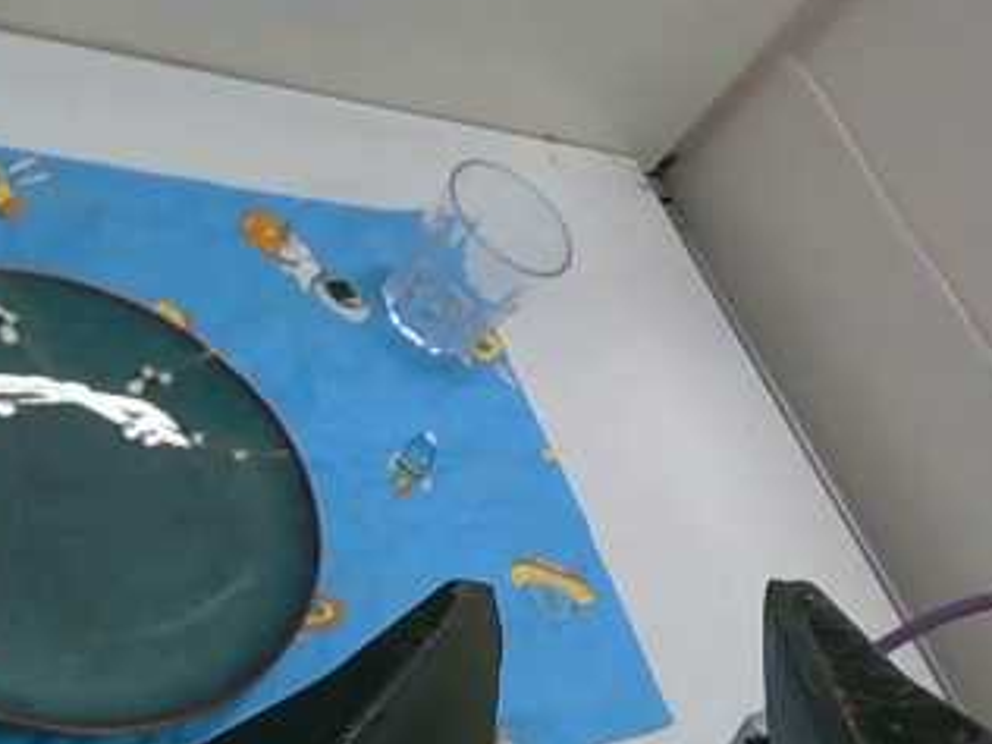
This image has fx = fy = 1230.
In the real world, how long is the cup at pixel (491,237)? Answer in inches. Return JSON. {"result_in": 4.8}
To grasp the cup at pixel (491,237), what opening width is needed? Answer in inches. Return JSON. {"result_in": 2.8}
